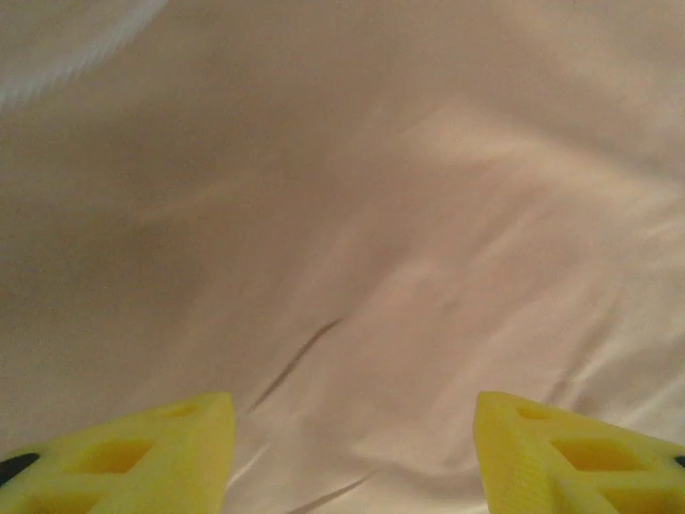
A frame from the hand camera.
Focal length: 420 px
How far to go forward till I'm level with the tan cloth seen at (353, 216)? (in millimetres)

63

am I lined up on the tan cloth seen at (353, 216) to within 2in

Yes.

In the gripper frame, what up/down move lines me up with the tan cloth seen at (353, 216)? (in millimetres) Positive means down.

-24

